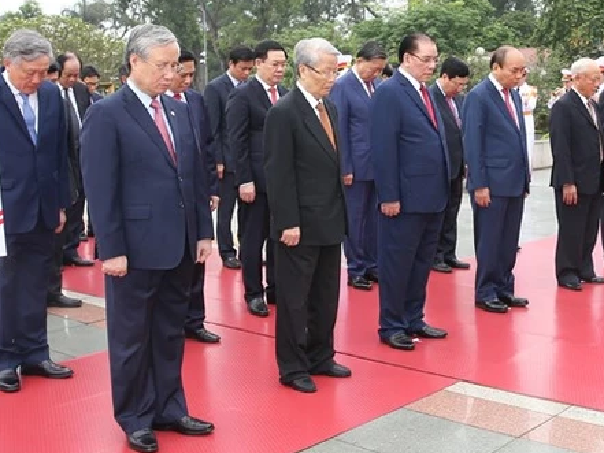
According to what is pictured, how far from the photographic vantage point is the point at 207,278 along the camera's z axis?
7723 mm

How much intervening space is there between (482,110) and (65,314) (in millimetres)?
3268

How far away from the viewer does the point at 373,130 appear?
18.0 feet

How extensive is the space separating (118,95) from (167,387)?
132 centimetres

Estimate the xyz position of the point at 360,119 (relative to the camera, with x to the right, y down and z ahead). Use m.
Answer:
(0.45, -0.81, 6.77)

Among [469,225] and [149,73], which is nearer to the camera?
[149,73]

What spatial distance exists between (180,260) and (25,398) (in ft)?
4.45

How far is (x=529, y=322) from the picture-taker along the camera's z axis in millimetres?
5908

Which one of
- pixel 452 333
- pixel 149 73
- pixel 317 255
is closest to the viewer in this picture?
pixel 149 73

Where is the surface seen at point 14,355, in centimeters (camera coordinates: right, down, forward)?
(-151, 67, 505)

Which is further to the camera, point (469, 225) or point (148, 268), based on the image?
point (469, 225)

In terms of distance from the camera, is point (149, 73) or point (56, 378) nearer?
point (149, 73)

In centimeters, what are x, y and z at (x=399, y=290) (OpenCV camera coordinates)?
(59, 39, 543)

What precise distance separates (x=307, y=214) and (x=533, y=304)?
8.23ft

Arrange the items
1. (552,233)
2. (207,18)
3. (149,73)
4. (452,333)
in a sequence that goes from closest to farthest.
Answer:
(149,73) < (452,333) < (552,233) < (207,18)

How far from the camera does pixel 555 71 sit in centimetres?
2178

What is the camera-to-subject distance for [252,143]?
6.32 m

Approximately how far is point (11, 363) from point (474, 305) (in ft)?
10.1

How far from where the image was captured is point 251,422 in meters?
4.31

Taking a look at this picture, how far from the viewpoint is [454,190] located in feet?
26.0

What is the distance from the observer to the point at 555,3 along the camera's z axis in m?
27.8

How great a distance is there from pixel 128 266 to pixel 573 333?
3005mm

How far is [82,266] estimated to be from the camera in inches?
329
